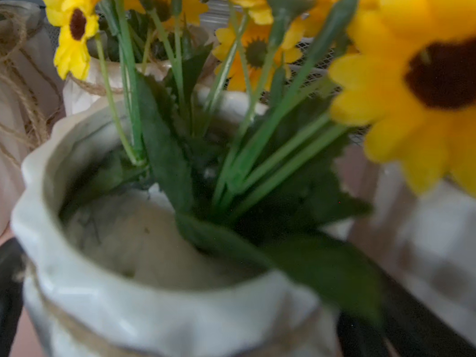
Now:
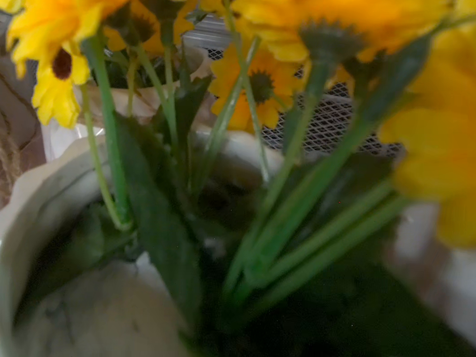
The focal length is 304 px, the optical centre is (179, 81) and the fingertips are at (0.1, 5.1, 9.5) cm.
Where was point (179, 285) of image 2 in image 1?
[178, 195]
